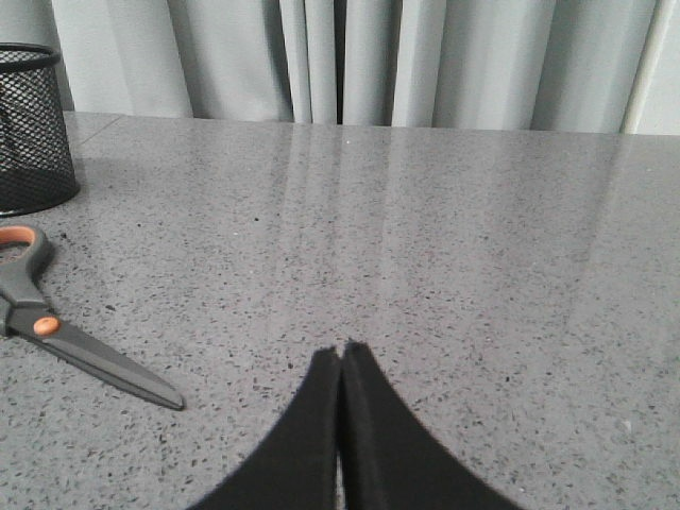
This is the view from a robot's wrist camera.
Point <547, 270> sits 31.1 cm from the camera.
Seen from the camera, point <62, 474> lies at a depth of 17.8 cm.
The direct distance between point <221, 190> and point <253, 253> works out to 10.6 cm.
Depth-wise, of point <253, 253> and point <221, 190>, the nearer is point <253, 253>.
